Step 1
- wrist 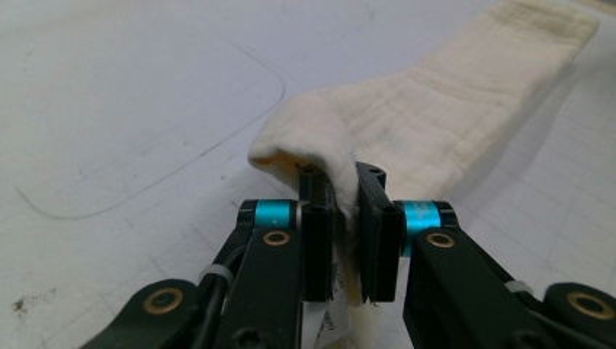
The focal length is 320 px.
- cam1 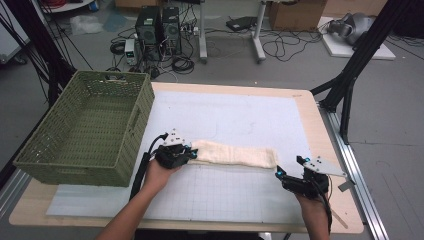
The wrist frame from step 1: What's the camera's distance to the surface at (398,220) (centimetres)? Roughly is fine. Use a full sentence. The distance from the camera to the surface at (398,220) is 8 centimetres.
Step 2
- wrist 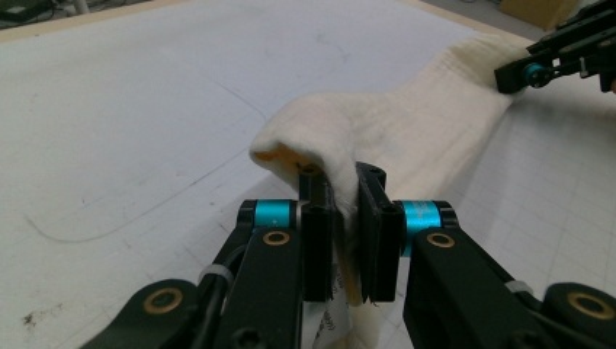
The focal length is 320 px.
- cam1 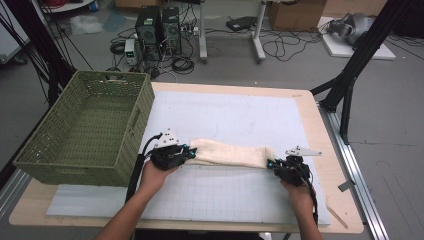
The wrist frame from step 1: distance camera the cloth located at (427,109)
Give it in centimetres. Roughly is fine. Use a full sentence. The range from the camera to the cloth located at (427,109) is 17 centimetres.
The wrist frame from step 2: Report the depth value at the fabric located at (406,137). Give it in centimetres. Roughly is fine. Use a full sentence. The distance between the camera and the fabric located at (406,137) comes out to 20 centimetres.
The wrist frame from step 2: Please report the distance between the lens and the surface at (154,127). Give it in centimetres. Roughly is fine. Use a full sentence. The photo places the surface at (154,127) at a depth of 21 centimetres.
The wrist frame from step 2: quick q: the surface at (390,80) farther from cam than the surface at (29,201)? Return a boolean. True
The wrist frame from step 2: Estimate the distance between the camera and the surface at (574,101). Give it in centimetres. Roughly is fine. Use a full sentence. The surface at (574,101) sits 30 centimetres from the camera.
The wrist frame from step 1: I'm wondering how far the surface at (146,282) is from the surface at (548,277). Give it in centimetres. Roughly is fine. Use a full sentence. The segment joining the surface at (548,277) and the surface at (146,282) has a length of 17 centimetres.
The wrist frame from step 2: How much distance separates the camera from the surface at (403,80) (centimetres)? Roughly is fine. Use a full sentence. Measured from the camera, the surface at (403,80) is 29 centimetres away.
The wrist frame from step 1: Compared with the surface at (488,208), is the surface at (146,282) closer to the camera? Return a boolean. True
